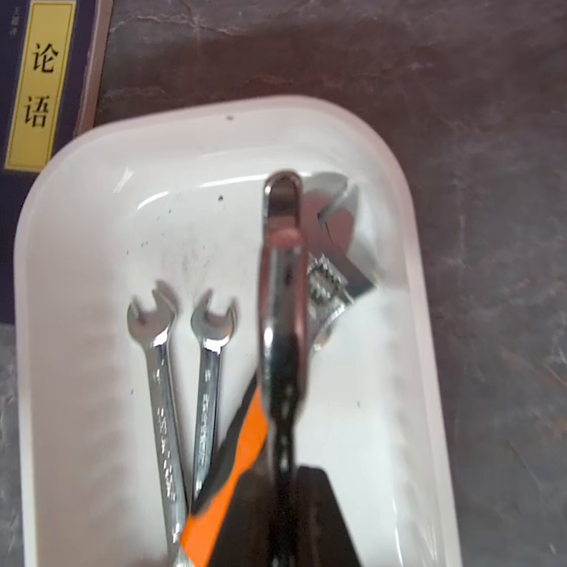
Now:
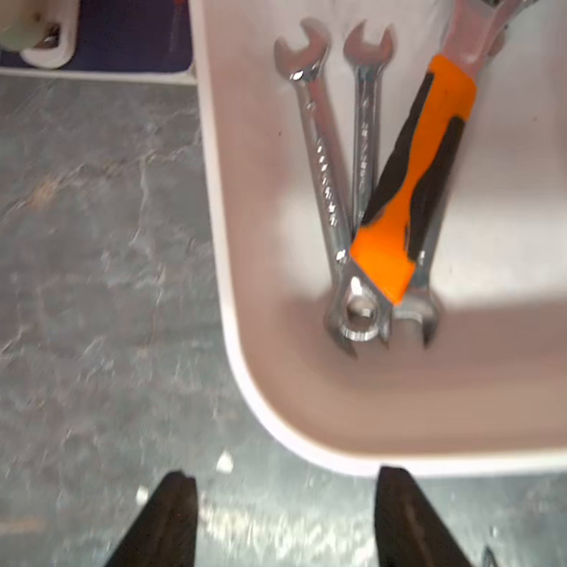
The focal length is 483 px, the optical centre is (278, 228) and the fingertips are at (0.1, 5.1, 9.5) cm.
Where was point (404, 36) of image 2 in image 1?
[246, 312]
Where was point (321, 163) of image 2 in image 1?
[162, 435]
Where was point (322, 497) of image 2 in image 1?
out of view
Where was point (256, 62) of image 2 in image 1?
[107, 319]
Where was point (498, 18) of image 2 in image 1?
[322, 318]
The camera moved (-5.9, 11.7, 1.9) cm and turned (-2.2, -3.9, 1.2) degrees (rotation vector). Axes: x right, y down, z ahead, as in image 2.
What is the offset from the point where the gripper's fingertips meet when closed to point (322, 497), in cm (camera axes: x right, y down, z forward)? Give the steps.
In image 1: out of view, so can't triangulate
Depth ≈ 23.2 cm
Right of the camera ≈ 2.1 cm
Down from the camera ≈ 12.1 cm
From the fingertips = (right, down, depth) - fingertips = (2.1, 12.1, 23.2) - (0.1, 5.1, 9.5) = (2.0, 7.0, 13.7) cm
Between the fingers? no
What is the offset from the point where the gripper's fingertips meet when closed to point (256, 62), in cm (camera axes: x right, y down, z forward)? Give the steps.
In image 1: (107, 319)
Lens distortion: small
Without the rotation = (107, 319) rotated by (2.2, 3.9, -1.2) degrees = (146, 301)
Shift in y = 301 - 62 = 239 px
Pixels from centre = 301 - 228 = 73 px
Depth = (focal length · move down - pixels from centre · move ahead) / shift = (483 · 11.7 - 73 · 1.9) / 239 = (5651.1 - 138.7) / 239 = 5512.4 / 239 = 23.1 cm
Right of the camera ≈ -1.1 cm
Down from the camera ≈ -7.4 cm
From the fingertips = (right, down, depth) - fingertips = (-1.1, -7.4, 23.1) - (0.1, 5.1, 9.5) = (-1.2, -12.5, 13.6) cm
Between the fingers? no
